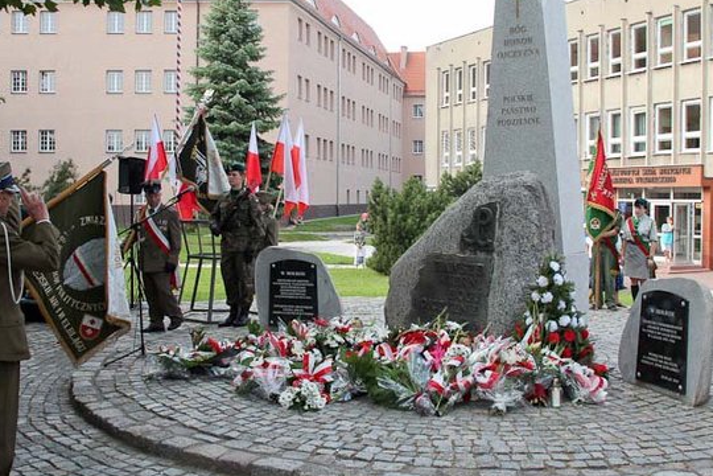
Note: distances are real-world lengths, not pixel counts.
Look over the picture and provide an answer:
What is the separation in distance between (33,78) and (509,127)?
50.9 metres

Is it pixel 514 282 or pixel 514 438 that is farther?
pixel 514 282

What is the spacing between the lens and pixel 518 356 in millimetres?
6983

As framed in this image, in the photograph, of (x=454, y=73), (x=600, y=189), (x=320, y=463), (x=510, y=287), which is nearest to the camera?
(x=320, y=463)

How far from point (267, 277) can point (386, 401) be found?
337 cm

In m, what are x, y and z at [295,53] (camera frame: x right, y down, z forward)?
(-4.14, -12.42, 55.60)

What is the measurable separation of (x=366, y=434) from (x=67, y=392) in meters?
3.31

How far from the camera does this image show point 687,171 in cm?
2815

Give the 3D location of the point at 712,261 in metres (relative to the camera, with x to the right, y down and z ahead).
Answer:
(11.37, 0.73, 26.59)

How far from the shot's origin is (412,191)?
2217 cm

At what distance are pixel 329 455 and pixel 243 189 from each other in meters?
6.48

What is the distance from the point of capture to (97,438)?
6410 mm

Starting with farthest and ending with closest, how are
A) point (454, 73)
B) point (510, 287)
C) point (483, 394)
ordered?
point (454, 73), point (510, 287), point (483, 394)

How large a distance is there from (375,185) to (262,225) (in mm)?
11535

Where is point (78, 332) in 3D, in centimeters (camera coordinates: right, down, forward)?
(-246, 83, 740)

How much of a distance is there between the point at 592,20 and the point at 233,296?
92.2ft

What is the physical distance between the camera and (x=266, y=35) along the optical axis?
53946 mm

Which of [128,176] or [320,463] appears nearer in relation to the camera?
[320,463]

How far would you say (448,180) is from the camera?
90.2ft

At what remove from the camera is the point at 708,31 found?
29756mm

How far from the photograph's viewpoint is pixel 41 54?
5338cm

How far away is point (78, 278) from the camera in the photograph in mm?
7492
